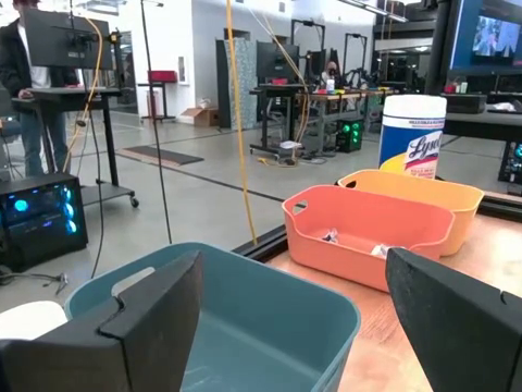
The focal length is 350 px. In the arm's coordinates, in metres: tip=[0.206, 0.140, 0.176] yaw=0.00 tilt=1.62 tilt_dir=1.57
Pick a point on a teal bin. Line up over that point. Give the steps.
Teal bin: pixel (234, 326)
Where the gripper would land: below the image
Error right in the image: about -0.032 m
Error up in the image: about 0.193 m
Image right, in the arm's axes = (cos(yaw), sin(yaw)) = (cos(0.00), sin(0.00)) = (1.000, 0.000)
Image up, in the arm's axes = (-sin(yaw), cos(yaw)) = (0.000, 1.000)
Move = error right * image right + error up * image up = -0.032 * (1.000, 0.000) + 0.193 * (0.000, 1.000) = (-0.032, 0.193) m
New position = tip + move = (0.206, 0.140) + (-0.032, 0.193) = (0.174, 0.333) m
Length of the move = sqrt((-0.032)^2 + 0.193^2) = 0.196 m
Lined up already (within 0.02 m)? 0.196 >= 0.02, so no
